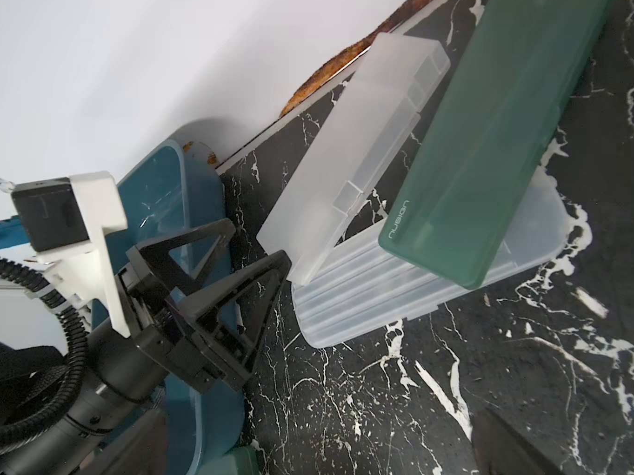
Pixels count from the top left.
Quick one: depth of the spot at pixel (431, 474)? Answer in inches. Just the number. 8.9
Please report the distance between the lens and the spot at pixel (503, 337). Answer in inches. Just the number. 8.4
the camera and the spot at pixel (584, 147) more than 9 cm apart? yes
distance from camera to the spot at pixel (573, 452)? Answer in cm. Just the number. 18.3
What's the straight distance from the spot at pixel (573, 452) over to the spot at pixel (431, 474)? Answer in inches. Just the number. 3.6
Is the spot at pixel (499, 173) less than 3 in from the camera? no
